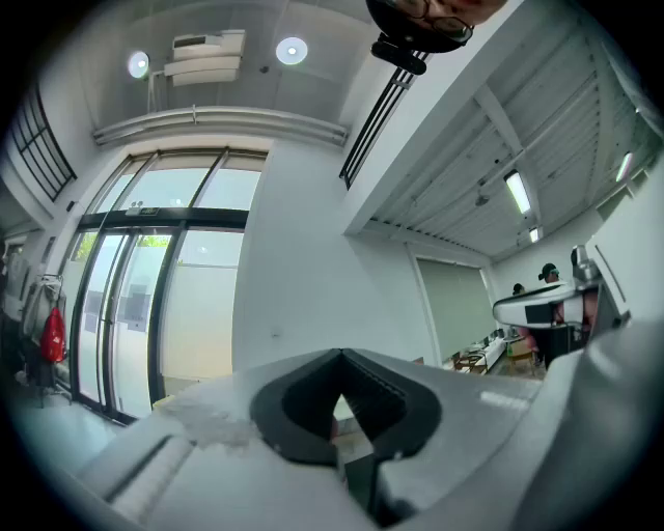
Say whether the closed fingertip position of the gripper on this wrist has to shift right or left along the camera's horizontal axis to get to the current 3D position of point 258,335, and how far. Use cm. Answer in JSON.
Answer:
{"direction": "left", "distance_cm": 68.6}

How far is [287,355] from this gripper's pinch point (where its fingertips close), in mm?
1387

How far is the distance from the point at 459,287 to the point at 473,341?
119.8 centimetres

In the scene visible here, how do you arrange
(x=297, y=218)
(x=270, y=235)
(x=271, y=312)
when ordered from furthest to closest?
(x=297, y=218) → (x=270, y=235) → (x=271, y=312)

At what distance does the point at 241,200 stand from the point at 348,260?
6.118ft

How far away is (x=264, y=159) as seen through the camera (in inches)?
102.91

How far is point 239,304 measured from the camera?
1237 millimetres

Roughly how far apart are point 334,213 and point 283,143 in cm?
198.3

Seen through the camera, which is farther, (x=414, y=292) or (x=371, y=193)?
(x=414, y=292)

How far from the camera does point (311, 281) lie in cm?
158.9

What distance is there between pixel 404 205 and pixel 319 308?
171.0 cm

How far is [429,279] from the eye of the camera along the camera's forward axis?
8.358ft

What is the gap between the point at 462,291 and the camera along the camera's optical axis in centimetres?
286.7

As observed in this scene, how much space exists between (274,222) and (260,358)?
1.429m

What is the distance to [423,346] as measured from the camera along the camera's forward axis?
1760mm

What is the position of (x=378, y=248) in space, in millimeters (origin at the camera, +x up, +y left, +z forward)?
(309, -576, 2132)

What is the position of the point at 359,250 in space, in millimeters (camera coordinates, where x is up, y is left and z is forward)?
(258, -290, 1992)

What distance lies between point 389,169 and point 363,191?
15.55 inches

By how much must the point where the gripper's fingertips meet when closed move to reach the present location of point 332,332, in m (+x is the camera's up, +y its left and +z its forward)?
(-0.552, 0.053, 1.344)

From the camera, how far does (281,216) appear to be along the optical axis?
1.780m

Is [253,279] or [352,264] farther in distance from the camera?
[352,264]

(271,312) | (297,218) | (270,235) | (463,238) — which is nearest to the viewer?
(271,312)

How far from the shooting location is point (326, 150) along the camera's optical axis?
2.822 m

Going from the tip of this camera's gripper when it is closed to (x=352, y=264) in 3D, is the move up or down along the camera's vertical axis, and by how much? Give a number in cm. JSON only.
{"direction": "up", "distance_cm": 11.7}

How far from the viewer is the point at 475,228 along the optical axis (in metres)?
2.428

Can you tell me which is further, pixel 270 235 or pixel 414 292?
pixel 414 292

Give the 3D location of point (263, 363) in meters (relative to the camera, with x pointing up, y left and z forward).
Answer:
(-0.789, 0.625, 1.130)
